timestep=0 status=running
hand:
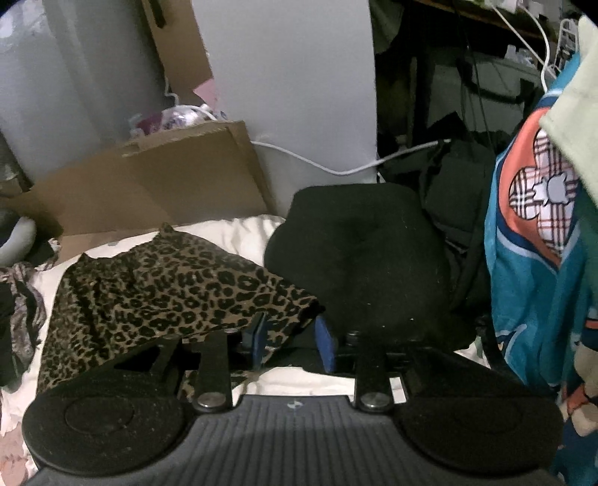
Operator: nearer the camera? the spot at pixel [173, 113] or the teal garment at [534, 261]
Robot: the teal garment at [534, 261]
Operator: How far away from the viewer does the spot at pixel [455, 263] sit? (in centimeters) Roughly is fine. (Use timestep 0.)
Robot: 36 cm
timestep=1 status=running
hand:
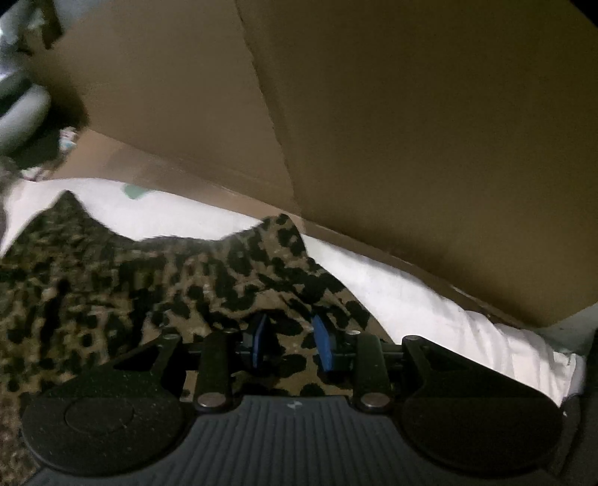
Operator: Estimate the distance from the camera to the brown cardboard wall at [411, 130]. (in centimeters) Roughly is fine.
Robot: 10 cm
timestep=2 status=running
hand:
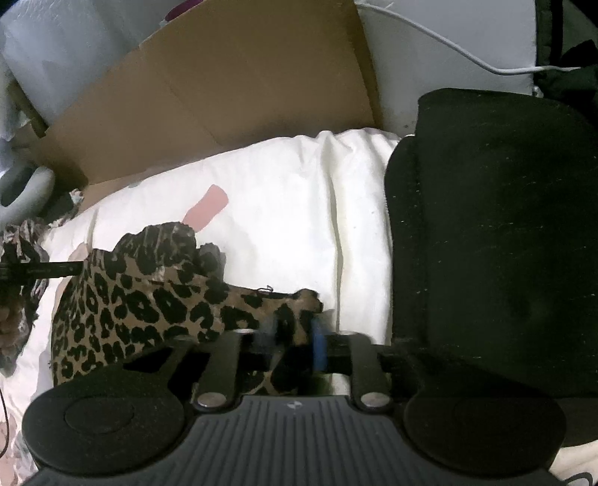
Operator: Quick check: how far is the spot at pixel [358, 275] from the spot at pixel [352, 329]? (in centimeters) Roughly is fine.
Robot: 4 cm
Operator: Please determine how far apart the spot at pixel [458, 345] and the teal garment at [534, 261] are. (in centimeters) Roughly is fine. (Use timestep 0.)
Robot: 16 cm
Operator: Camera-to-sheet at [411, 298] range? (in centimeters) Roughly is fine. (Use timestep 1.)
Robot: 16 cm
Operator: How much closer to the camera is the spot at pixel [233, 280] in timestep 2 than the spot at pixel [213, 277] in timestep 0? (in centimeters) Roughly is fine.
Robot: 17 cm
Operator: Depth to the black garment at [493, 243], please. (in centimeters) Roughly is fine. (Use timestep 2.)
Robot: 14 cm
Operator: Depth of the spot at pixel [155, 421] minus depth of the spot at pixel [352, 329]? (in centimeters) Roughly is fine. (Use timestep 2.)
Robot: -13 cm
